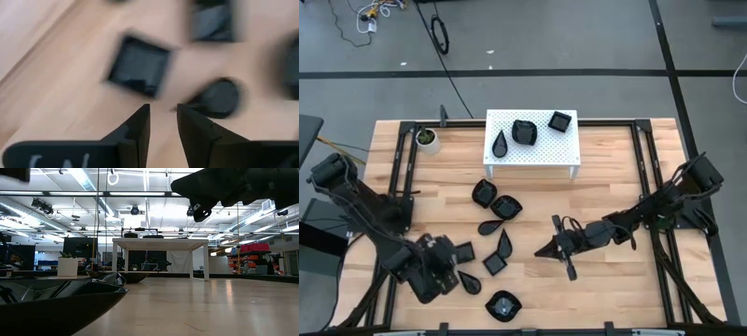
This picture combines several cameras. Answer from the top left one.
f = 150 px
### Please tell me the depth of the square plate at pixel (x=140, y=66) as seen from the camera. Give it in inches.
about 7.0 inches

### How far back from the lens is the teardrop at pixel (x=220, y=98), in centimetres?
about 18.2 centimetres

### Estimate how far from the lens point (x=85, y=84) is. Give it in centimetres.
about 17.6 centimetres

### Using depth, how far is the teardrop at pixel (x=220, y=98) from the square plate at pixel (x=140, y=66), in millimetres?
about 103 millimetres

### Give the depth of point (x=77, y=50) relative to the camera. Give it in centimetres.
about 17.6 centimetres

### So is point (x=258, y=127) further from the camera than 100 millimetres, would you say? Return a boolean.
true

